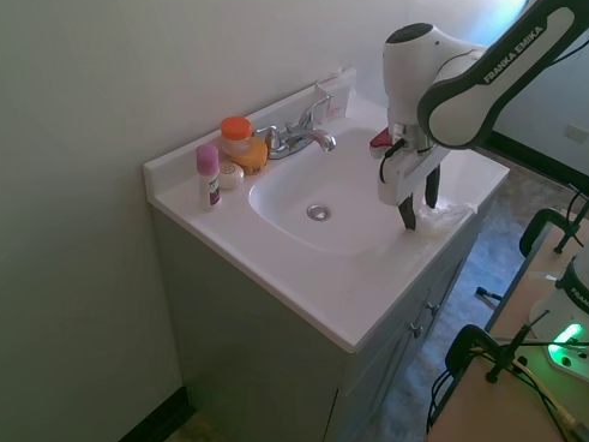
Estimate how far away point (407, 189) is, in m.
0.785
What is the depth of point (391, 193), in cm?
76.1
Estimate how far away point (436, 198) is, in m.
0.903
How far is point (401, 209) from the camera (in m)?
0.843
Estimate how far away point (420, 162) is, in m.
0.794
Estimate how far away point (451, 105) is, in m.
0.597
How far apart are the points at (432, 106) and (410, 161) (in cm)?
16.3
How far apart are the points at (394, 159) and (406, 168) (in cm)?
3.0
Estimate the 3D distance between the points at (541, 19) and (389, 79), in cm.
23.5
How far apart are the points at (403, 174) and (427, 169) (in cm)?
7.5
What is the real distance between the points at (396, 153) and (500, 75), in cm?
22.5
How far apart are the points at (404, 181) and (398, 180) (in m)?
0.021
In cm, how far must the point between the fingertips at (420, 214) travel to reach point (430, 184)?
5.9
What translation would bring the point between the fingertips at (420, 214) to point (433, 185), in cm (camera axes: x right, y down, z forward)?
2.2, -5.4, -1.3
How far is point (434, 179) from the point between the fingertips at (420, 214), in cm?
7.2
